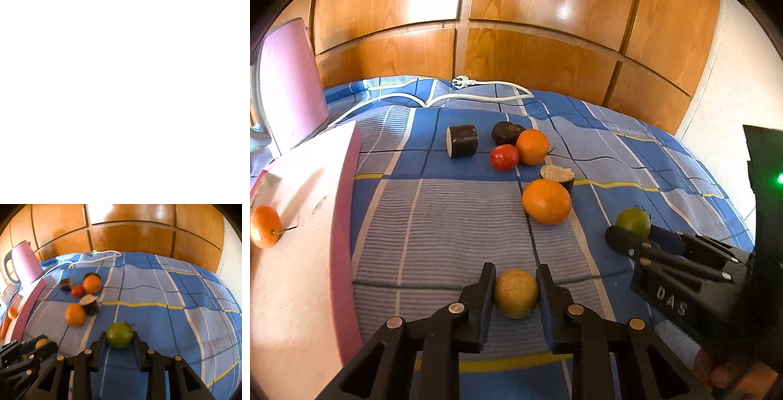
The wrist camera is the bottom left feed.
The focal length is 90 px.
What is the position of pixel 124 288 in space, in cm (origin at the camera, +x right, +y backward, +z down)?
(1.1, -19.5, -4.4)

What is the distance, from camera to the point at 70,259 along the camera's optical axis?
369mm

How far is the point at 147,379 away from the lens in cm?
8.0

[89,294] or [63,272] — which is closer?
[89,294]

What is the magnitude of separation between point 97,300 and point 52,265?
478 millimetres

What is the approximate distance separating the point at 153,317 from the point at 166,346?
2.02 inches

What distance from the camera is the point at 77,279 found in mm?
231

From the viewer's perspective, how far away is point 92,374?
0.087 meters

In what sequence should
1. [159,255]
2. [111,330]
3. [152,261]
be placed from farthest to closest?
[159,255] → [152,261] → [111,330]

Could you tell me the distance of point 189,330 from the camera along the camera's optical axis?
113 millimetres

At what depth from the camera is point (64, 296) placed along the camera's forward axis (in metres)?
0.193

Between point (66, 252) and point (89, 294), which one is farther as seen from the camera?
point (66, 252)

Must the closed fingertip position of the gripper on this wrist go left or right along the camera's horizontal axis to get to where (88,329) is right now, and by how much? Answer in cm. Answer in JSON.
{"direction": "left", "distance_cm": 4.8}

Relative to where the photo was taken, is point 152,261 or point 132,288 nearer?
point 132,288

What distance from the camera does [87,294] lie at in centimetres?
18.7

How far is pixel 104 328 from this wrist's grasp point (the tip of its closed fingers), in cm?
2.4

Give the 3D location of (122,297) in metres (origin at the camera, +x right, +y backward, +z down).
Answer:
(0.008, -0.176, -0.022)

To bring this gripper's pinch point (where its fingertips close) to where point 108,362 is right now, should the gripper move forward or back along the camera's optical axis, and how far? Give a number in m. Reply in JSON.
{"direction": "back", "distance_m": 0.030}

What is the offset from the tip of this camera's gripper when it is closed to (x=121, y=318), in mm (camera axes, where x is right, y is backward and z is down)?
(3, -15, -22)

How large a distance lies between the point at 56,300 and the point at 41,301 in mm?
61

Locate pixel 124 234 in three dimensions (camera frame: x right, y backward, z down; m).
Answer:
(0.024, -0.304, -0.318)

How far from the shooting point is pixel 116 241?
331mm

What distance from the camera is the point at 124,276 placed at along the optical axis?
0.743 feet

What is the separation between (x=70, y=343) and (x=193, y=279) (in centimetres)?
35.0

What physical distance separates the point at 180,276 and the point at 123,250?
272 millimetres

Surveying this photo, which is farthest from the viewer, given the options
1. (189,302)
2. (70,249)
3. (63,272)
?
(70,249)

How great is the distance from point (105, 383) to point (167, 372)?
7.5cm
